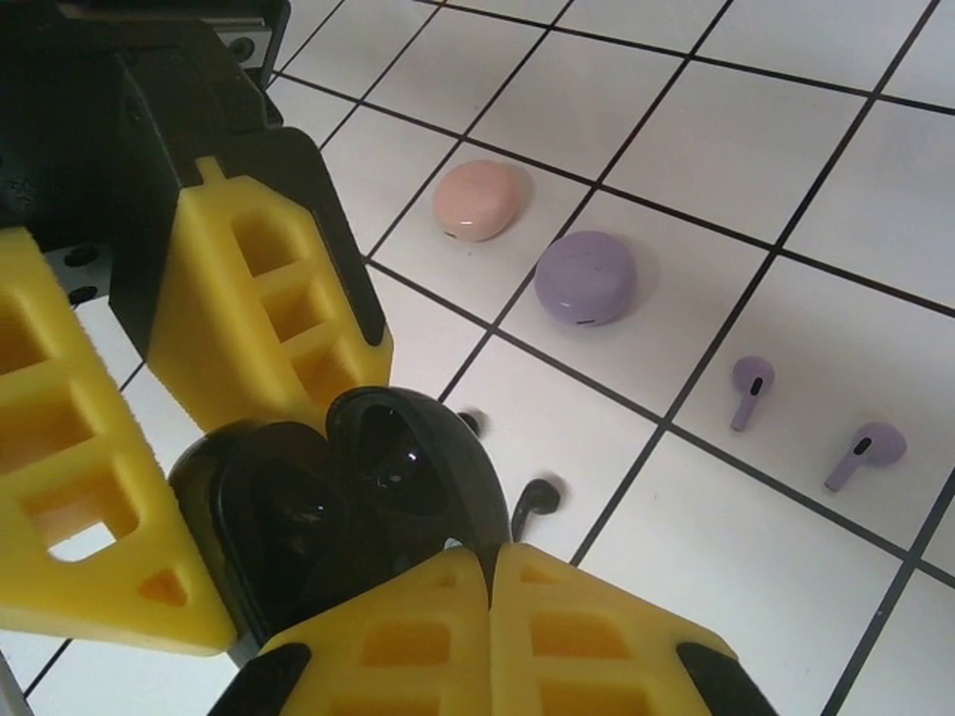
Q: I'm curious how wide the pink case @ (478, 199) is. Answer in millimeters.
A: About 49 mm, judging by the image.
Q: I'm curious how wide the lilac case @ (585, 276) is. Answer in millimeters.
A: About 49 mm, judging by the image.
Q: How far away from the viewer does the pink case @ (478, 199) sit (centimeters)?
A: Estimated at 32.5 cm.
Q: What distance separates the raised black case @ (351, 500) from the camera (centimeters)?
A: About 9.0 cm from the camera.
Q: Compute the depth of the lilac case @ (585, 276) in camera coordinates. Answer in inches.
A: Approximately 11.0 in.
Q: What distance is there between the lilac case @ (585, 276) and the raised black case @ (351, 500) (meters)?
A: About 0.212 m apart.
